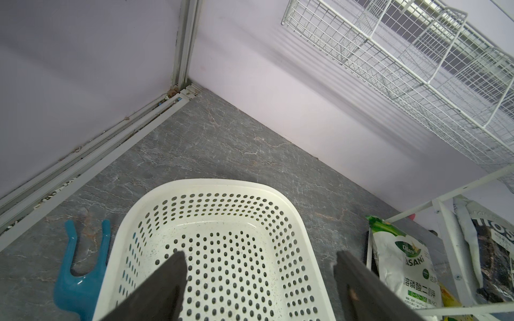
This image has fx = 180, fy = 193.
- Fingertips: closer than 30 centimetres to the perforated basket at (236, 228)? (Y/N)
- Y
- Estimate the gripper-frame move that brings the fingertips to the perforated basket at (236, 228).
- 4.0 centimetres left, 16.0 centimetres down, 17.1 centimetres forward
